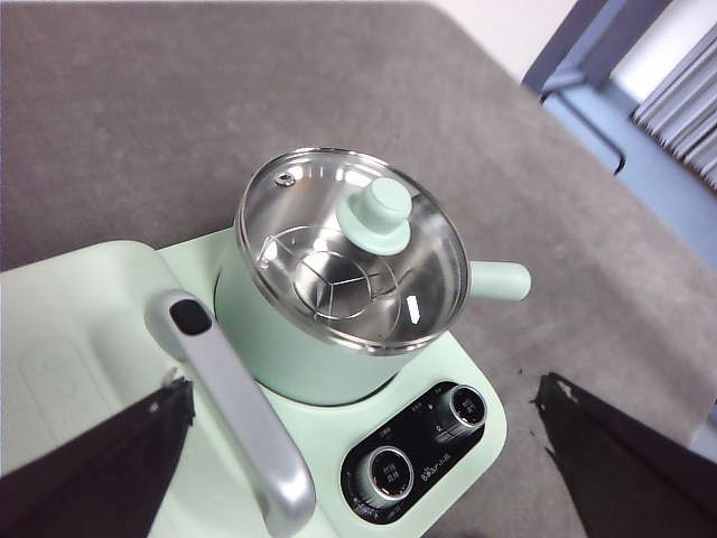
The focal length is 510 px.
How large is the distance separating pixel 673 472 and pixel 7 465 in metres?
0.270

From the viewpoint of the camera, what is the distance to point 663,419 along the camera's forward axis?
55.6cm

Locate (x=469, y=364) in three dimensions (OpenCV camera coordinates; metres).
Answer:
(0.085, 0.079, 0.419)

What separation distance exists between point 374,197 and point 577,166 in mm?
628

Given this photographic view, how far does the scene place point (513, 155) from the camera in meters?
0.755

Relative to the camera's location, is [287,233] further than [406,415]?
No

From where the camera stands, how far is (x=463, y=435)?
36.9 cm

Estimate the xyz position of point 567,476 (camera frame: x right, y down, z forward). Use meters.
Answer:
(0.043, 0.044, 0.109)

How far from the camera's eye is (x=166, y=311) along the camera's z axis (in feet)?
0.875

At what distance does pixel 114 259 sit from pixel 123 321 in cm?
4.4

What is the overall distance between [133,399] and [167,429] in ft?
0.600

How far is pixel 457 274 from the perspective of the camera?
0.349m

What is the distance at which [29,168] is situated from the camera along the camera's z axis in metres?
0.424

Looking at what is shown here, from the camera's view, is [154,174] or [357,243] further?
[154,174]

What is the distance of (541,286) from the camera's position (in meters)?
0.606

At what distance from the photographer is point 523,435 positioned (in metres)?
0.472

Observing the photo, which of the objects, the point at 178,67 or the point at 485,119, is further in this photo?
the point at 485,119
